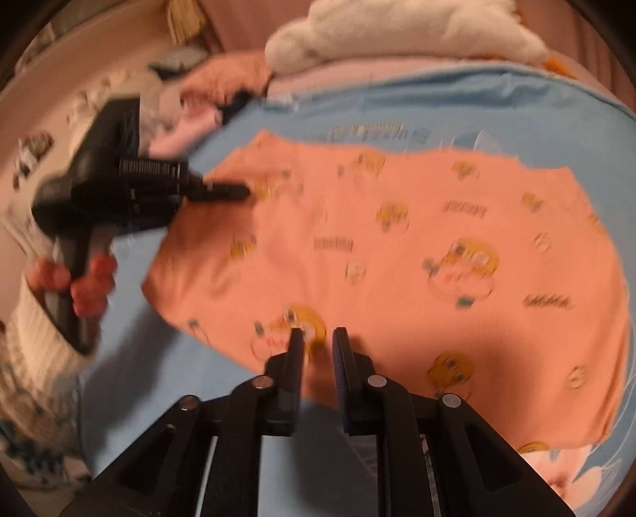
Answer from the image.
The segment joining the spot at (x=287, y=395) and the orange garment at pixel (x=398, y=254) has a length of 4 inches.
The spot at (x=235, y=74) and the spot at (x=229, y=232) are 21 inches apart.
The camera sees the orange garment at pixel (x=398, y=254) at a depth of 6 inches.
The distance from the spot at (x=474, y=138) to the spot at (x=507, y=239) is 7 inches.
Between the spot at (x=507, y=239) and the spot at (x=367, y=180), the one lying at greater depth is the spot at (x=367, y=180).
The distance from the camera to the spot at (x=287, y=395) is 3 inches.
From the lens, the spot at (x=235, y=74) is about 17 inches away.
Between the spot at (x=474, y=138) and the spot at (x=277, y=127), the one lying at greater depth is the spot at (x=277, y=127).
